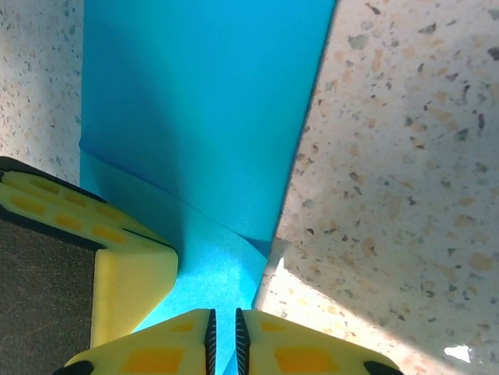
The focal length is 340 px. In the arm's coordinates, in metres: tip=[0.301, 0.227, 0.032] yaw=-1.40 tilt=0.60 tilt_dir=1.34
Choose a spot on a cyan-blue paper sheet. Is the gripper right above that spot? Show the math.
Cyan-blue paper sheet: pixel (199, 72)
Spot straight below the gripper: (264, 289)
Error right in the picture ≈ -0.024 m
Error up in the picture ≈ 0.069 m
Picture right, in the arm's axes = (cos(yaw), sin(yaw)) = (cos(-1.40), sin(-1.40)) = (0.170, -0.985)
Picture up, in the arm's axes = (-sin(yaw), cos(yaw)) = (0.985, 0.170)
Move = error right · picture right + error up · picture up = -0.024 · (0.170, -0.985) + 0.069 · (0.985, 0.170) = (0.064, 0.035) m
Goal = tip + move = (0.301, 0.227) + (0.064, 0.035) = (0.365, 0.262) m
Length of the move = √(0.064² + 0.035²) = 0.073 m
Lined up (within 0.02 m)? 0.073 ≥ 0.02, so no
